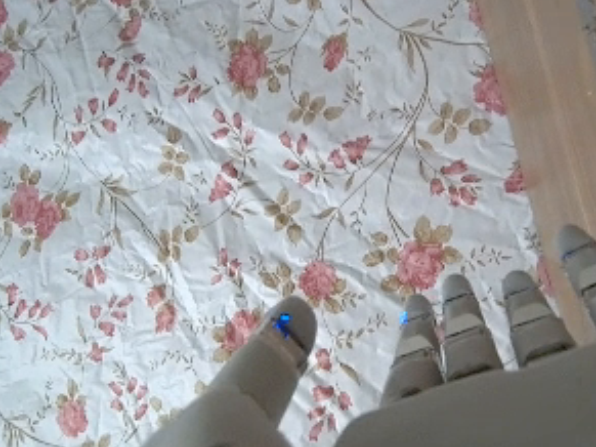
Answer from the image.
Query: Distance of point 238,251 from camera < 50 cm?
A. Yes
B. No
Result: B.
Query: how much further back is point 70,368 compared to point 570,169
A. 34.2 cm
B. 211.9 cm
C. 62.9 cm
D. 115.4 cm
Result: A.
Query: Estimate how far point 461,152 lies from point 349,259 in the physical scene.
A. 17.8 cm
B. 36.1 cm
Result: A.
